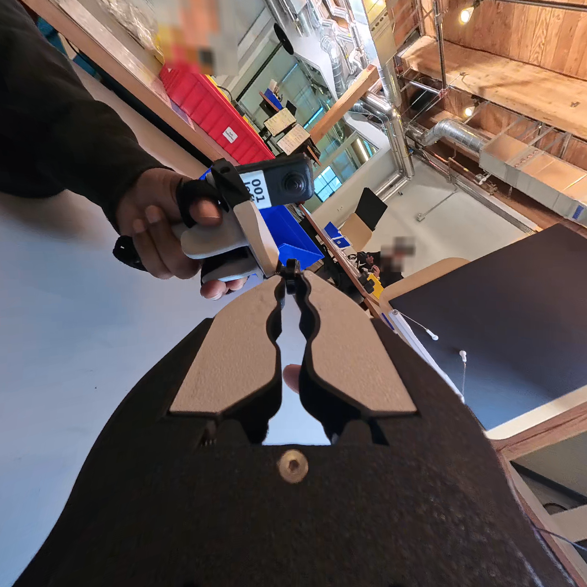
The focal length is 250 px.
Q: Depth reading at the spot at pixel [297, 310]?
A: ~56.9 cm.
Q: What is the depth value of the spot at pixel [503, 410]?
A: ~41.6 cm.
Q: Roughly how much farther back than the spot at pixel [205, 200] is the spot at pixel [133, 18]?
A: ~62.9 cm.
